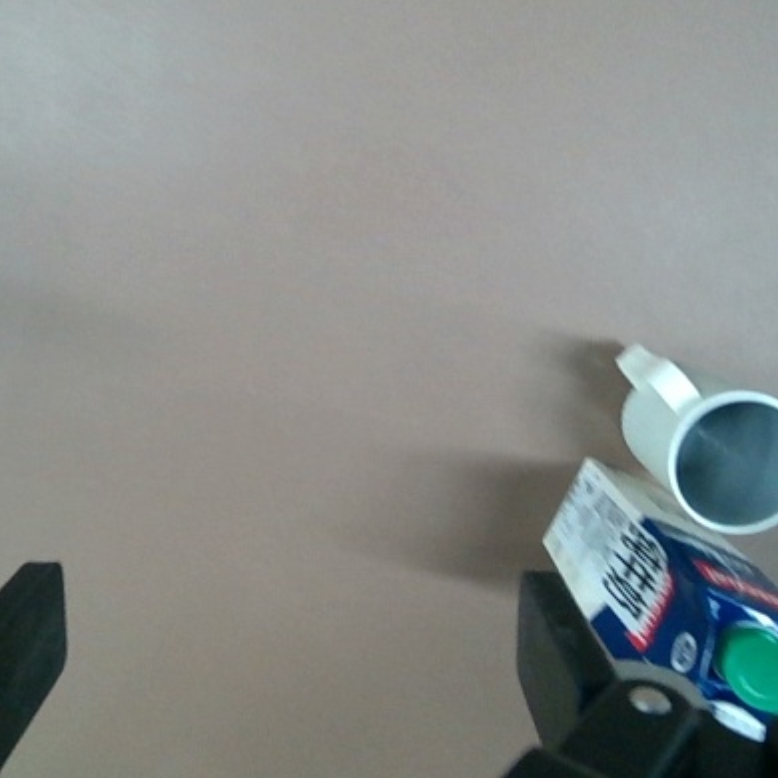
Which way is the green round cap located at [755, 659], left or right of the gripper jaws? right
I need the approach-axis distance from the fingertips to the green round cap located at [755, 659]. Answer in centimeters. 17.0 centimeters
